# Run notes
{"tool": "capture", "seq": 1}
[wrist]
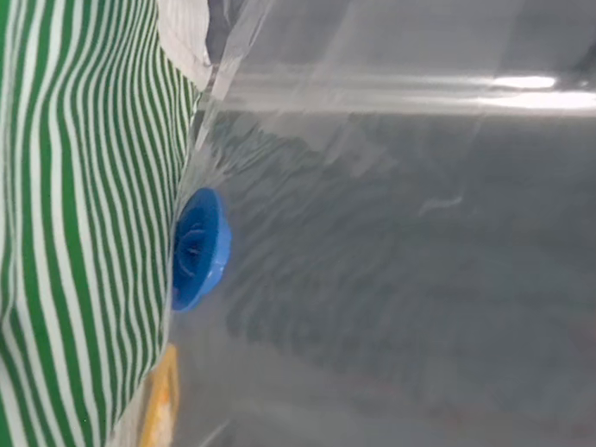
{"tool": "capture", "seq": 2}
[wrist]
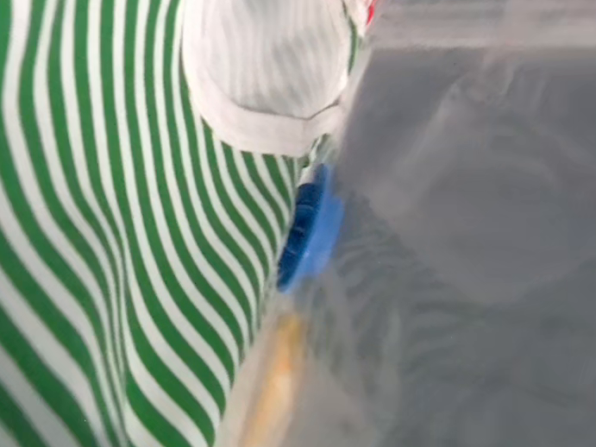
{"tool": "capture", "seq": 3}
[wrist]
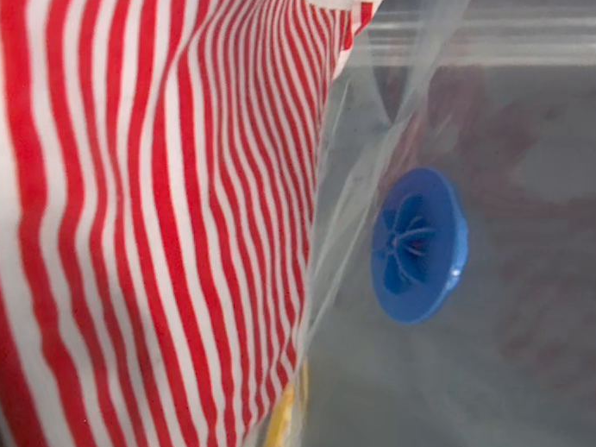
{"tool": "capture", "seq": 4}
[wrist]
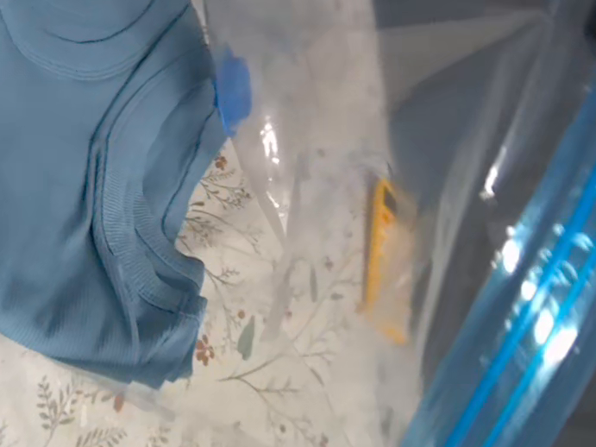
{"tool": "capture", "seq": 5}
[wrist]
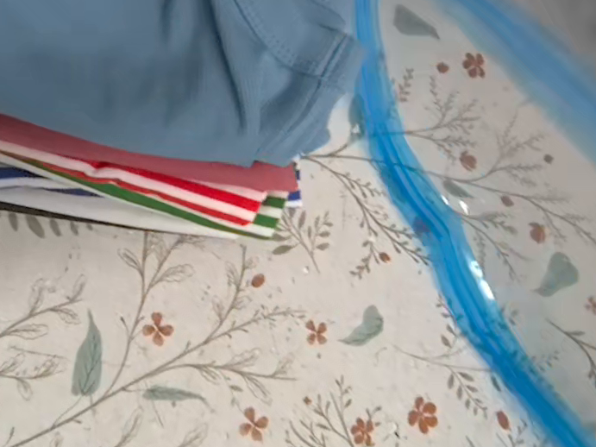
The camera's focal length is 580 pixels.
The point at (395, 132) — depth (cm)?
36.1 centimeters
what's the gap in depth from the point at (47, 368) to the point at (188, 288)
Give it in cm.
4.0 centimeters
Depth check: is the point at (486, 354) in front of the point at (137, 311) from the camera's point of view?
no
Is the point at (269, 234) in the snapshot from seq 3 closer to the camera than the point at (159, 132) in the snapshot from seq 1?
yes
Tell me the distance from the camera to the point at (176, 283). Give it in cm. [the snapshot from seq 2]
14.7 centimeters
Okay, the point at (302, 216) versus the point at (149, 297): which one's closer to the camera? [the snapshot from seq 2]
the point at (149, 297)
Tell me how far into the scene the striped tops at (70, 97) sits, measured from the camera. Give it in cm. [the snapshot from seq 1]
13.4 centimeters
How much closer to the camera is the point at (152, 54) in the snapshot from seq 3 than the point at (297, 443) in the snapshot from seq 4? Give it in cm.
35.3 centimeters
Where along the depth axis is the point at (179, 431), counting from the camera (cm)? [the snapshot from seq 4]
34.1 centimeters
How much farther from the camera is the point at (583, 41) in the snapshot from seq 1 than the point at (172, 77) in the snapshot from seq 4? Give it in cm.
36.0 centimeters
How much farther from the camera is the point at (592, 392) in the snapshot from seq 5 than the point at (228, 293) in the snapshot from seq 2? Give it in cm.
21.6 centimeters
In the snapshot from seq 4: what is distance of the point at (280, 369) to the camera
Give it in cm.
44.9 centimeters
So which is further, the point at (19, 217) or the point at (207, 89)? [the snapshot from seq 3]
the point at (207, 89)
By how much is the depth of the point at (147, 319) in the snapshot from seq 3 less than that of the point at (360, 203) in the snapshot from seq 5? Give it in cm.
22.7 centimeters
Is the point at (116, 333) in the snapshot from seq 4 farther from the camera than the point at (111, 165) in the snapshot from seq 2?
yes
